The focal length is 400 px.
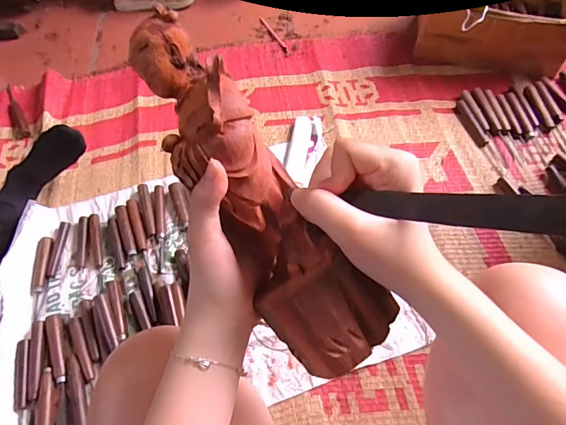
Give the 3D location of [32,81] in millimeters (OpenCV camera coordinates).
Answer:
(-631, -329, 1016)

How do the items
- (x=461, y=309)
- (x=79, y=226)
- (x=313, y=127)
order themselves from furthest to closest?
(x=313, y=127), (x=79, y=226), (x=461, y=309)

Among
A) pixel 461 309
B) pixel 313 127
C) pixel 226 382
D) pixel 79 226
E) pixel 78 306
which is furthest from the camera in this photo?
pixel 313 127

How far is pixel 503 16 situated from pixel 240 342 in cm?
86.1

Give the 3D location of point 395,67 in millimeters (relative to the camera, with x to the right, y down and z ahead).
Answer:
(267, -342, 955)

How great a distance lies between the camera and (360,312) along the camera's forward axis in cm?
26.0

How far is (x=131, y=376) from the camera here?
0.311 metres

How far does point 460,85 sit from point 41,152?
2.876 ft

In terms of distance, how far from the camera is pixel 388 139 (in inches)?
33.39

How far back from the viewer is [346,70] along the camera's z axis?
96.1 centimetres

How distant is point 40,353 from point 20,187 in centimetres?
31.8

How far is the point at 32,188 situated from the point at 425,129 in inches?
31.70

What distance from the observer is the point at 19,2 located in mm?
1143

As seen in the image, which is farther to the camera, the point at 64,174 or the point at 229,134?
the point at 64,174

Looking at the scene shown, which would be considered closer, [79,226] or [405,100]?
[79,226]

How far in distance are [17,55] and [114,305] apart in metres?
0.791

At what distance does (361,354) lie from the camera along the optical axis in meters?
0.259

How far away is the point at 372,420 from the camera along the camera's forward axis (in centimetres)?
59.0

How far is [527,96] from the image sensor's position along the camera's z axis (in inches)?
34.27

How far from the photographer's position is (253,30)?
1069 millimetres

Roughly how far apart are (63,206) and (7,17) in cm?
69.5

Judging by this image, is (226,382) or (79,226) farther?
(79,226)

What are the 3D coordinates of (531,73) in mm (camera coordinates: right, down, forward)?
(555, -310, 900)
